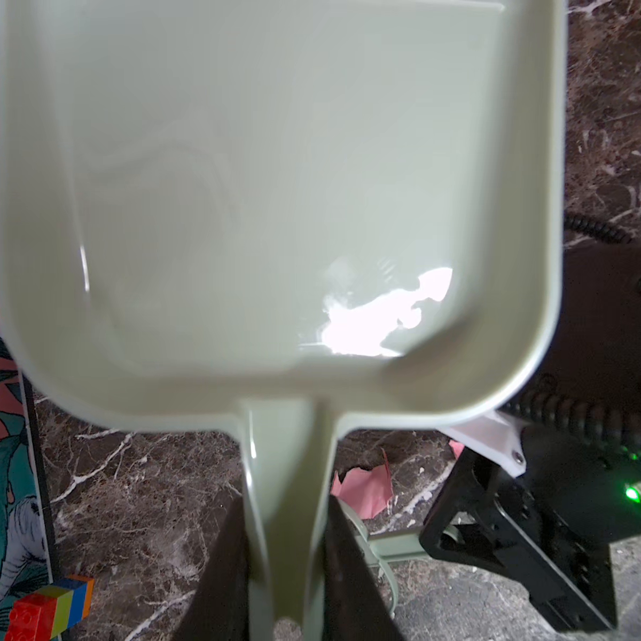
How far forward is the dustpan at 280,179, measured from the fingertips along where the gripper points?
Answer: 1.9cm
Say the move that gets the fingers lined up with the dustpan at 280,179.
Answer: left: 0.0cm, up: 7.7cm
